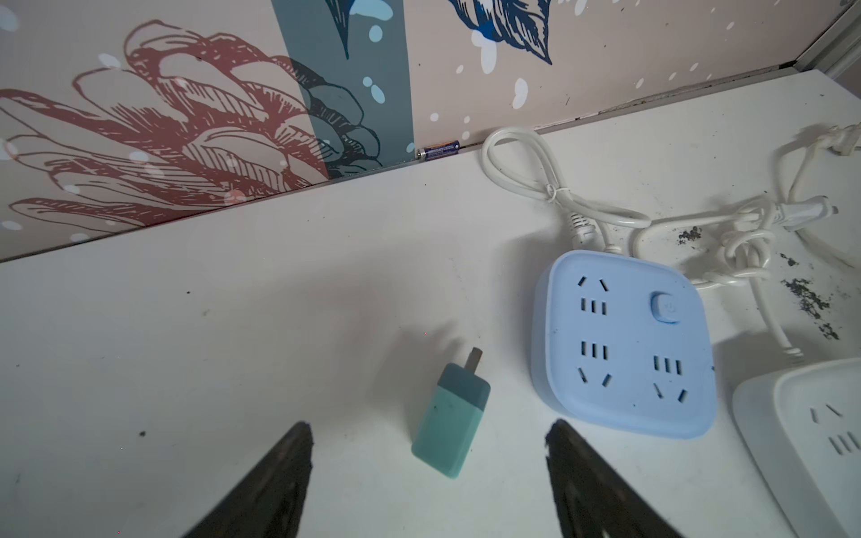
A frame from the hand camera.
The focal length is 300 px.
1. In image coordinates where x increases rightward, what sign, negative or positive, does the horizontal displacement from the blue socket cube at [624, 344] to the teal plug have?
negative
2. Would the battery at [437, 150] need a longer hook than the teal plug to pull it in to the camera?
yes
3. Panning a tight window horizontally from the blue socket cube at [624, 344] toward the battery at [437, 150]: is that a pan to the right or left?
left
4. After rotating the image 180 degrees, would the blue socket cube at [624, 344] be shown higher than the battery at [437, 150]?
yes
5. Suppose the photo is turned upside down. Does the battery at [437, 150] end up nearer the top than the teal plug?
no
